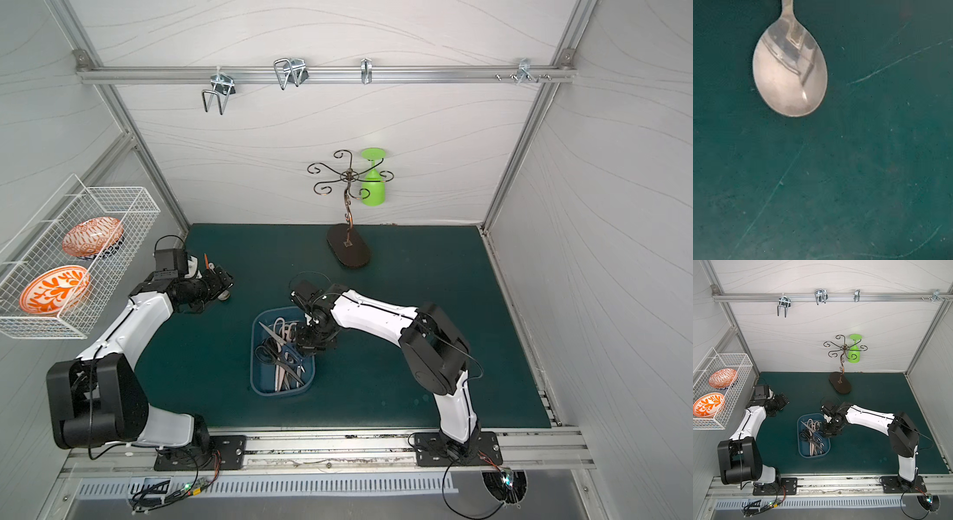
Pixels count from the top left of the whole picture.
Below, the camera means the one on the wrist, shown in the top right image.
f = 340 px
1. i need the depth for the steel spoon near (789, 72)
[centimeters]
18.9 cm or so.
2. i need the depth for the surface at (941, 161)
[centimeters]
22.9 cm or so.
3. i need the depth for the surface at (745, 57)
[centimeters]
20.5 cm or so.
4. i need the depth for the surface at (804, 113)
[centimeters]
19.4 cm or so.
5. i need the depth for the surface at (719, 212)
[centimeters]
20.4 cm or so.
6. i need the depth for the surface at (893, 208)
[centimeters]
22.2 cm or so.
